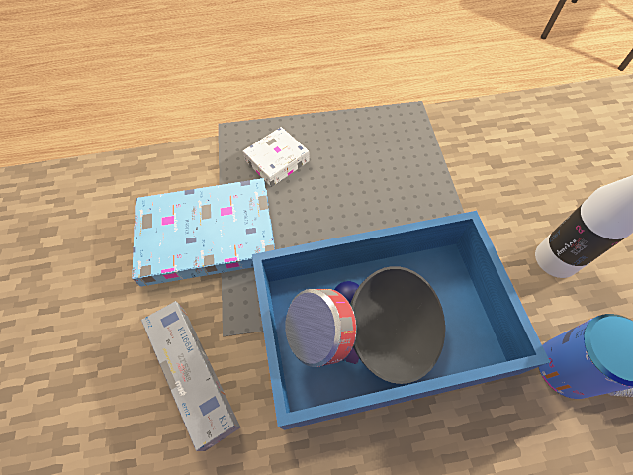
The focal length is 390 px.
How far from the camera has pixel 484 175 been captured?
643mm

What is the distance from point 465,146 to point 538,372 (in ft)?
1.219

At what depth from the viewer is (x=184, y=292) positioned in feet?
1.817

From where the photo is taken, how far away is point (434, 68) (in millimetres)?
1855

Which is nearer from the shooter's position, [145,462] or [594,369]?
[594,369]

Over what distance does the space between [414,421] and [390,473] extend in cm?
6.4

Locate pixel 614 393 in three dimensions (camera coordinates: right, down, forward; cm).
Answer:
(35.1, 18.4, 46.3)

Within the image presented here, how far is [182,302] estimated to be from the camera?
54.7 centimetres

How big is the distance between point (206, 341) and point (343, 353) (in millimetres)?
201

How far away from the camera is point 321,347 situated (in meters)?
0.419

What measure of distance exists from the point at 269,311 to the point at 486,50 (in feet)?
6.452

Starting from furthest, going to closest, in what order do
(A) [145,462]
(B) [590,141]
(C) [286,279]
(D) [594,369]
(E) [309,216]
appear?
(B) [590,141] → (E) [309,216] → (C) [286,279] → (A) [145,462] → (D) [594,369]

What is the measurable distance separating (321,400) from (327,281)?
0.155 meters

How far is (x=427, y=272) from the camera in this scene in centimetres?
55.7

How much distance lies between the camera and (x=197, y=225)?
0.570m

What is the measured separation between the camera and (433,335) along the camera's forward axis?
1.634ft

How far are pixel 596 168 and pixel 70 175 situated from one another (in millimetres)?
872

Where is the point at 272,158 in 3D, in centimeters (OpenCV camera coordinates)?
(-7.1, -12.6, 63.0)

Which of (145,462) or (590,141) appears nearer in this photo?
(145,462)

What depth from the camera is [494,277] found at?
489 mm

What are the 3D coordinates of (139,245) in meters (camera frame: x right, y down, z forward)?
(-0.249, 0.012, 0.555)

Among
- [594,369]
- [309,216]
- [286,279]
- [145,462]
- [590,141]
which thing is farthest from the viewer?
[590,141]
